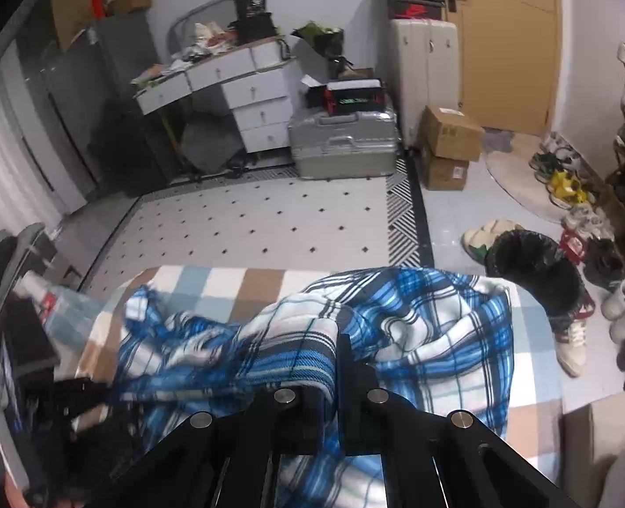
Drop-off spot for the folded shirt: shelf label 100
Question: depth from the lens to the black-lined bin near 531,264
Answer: 500 millimetres.

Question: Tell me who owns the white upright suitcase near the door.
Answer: The photo can't show who owns that suitcase.

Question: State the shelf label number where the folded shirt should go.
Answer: Shelf label 100

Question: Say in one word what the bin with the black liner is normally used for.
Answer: Trash

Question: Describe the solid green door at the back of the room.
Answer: The door at the back is tan, not green.

